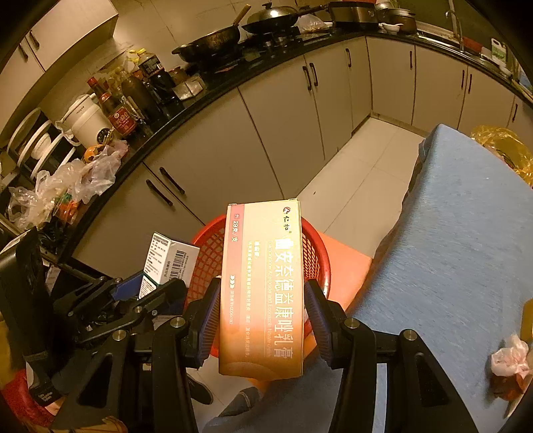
Prompt: Would a ruler show the orange carton at (263, 290) as wider than 10 cm?
Response: no

Prompt: What's the distance to the orange carton at (263, 290) from the camera position?
Response: It's about 10 cm away.

